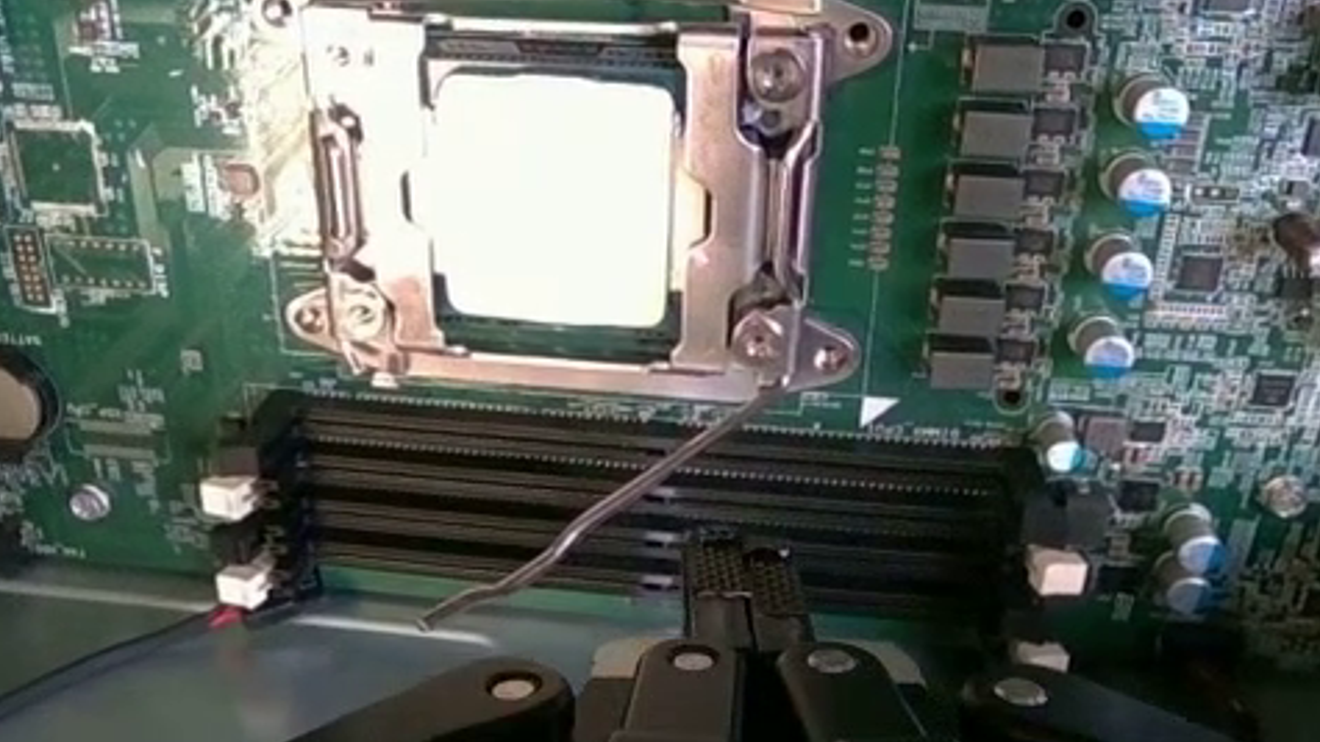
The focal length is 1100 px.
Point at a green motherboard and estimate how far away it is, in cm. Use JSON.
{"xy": [45, 151], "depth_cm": 19.3}
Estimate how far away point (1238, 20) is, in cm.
16.2
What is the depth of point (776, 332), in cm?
18.3
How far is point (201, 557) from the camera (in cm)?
22.6
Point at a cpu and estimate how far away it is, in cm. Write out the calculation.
Position in the image: (559, 198)
Edge pixels: (412, 195), (673, 203)
Size in the image = sqrt((673 - 412)^2 + (203 - 195)^2) = 261 px
Real size: about 4.3 cm
Depth = focal length * real size / size in the image = 1100 * 4.3 / 261 = 18.1 cm
